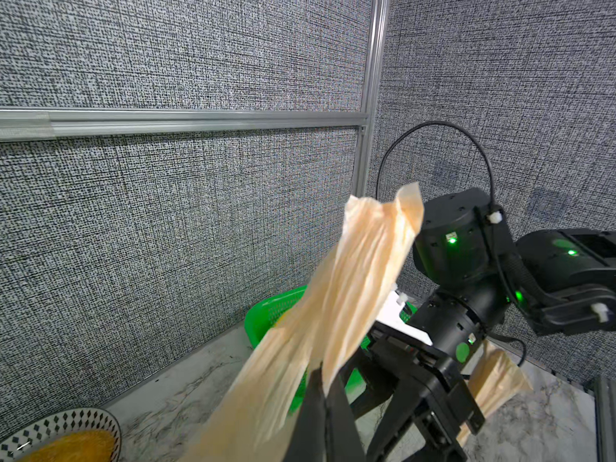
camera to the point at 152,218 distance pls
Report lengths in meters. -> 0.498 m
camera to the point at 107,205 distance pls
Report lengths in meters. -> 0.450 m
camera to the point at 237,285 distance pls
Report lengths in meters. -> 0.681 m
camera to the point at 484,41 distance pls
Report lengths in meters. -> 0.568 m
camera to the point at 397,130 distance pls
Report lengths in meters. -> 0.763 m
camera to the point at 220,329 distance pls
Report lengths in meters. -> 0.672 m
